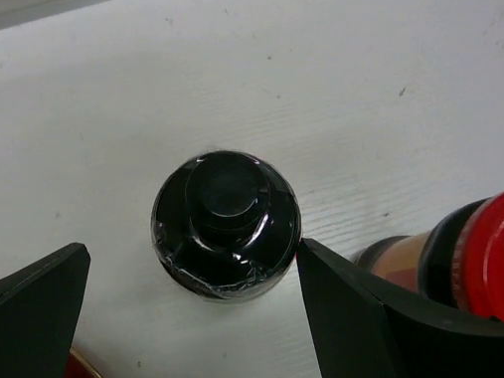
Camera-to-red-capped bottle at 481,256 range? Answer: Its depth is about 114 mm.
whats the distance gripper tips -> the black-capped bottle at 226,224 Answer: My estimate: 36 mm.
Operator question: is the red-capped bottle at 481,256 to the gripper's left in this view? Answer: no
